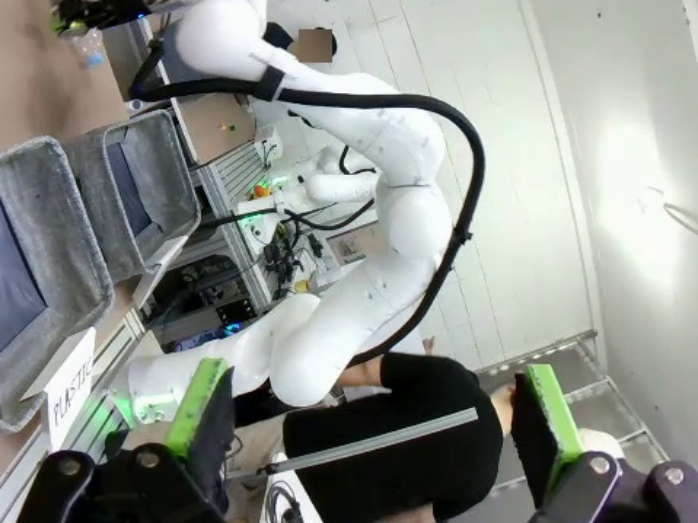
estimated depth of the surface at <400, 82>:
3.54 m.
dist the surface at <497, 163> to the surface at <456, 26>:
1.04 m.
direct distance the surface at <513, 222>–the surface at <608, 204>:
0.83 m.
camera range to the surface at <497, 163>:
3.74 m.
